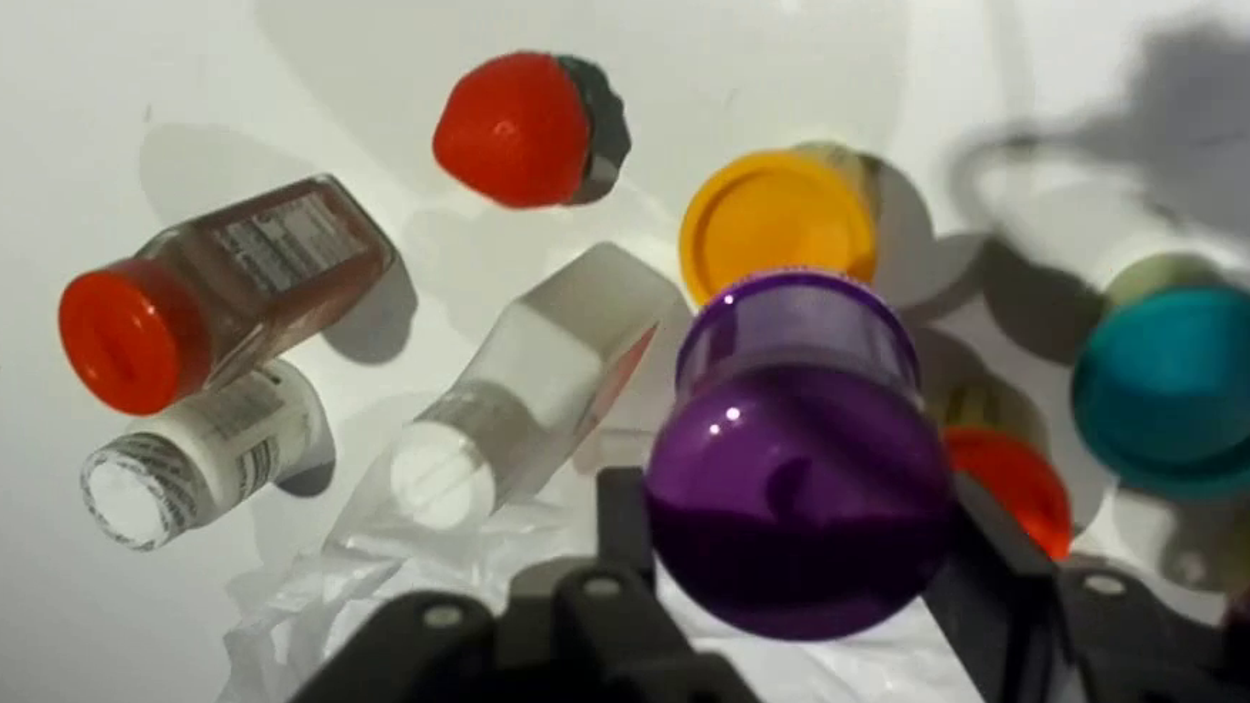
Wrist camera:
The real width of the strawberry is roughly 45 millimeters.
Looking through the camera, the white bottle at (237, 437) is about 380 millimeters away.
